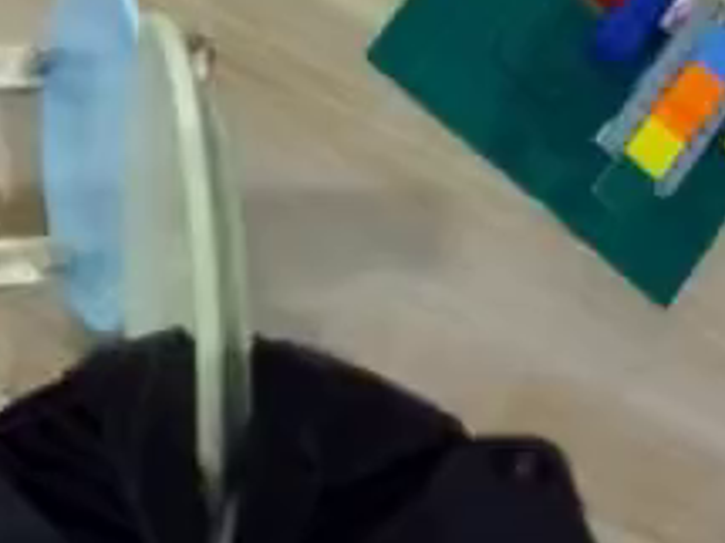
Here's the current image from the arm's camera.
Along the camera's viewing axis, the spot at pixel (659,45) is 50.9 centimetres out.
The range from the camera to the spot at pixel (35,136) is 42.8 centimetres.
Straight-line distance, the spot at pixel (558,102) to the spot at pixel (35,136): 20.4 centimetres.
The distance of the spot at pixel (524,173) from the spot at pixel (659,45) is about 7.6 centimetres.
